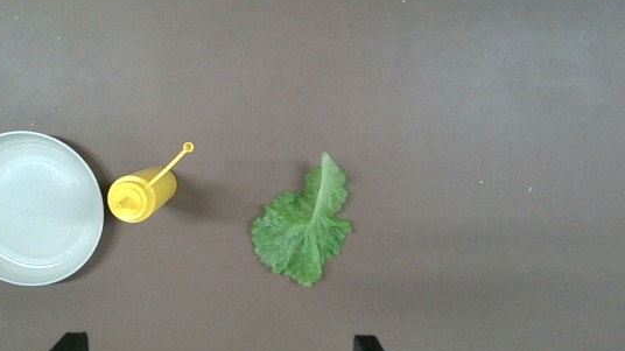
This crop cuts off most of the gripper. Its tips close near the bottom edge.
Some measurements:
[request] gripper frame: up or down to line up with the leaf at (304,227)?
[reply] Down
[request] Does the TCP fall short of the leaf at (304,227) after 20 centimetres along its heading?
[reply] Yep
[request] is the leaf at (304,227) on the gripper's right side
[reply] Yep
